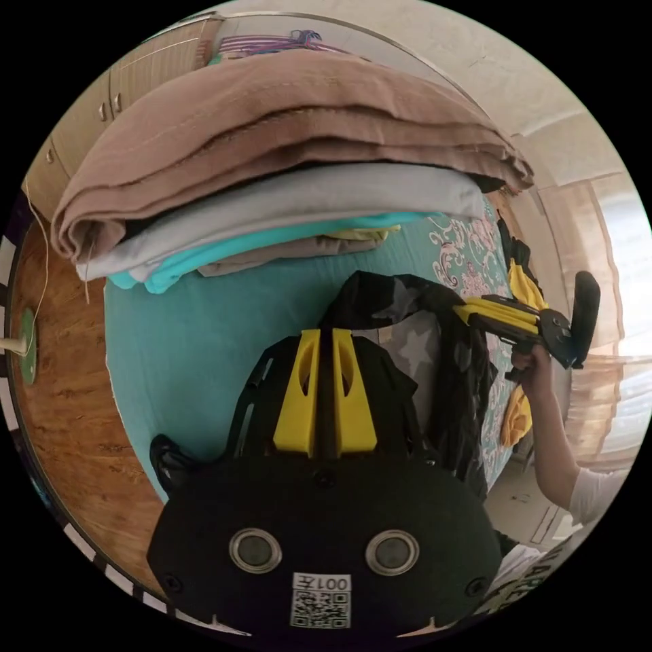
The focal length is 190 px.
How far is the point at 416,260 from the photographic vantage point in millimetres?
297

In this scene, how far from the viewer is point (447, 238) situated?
13.79 inches

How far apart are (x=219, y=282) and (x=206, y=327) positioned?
1.94 inches

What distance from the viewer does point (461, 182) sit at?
8.9 cm

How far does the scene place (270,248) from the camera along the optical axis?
0.179 m

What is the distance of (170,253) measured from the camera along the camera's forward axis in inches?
2.96

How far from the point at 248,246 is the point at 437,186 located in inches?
5.34

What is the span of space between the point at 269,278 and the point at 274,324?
0.053 metres

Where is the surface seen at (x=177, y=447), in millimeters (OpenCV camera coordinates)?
(-159, 123, 140)

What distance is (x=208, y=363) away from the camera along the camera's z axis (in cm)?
17.0

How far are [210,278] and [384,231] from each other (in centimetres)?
20.8

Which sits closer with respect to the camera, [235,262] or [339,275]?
[235,262]

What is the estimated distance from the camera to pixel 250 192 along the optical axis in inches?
2.59

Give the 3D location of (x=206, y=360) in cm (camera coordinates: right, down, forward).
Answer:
(-12.3, 3.0, 16.9)

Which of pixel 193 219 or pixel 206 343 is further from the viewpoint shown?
pixel 206 343

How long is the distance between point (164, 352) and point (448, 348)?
371 millimetres

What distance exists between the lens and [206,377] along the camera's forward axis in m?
0.167

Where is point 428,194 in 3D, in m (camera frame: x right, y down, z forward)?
(0.061, -0.082, 0.089)

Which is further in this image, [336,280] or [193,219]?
[336,280]

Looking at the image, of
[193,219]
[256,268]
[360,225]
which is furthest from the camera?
[256,268]

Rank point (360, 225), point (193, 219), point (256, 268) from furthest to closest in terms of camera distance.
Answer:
1. point (256, 268)
2. point (360, 225)
3. point (193, 219)

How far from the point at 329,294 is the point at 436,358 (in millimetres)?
202

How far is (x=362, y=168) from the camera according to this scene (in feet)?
0.230
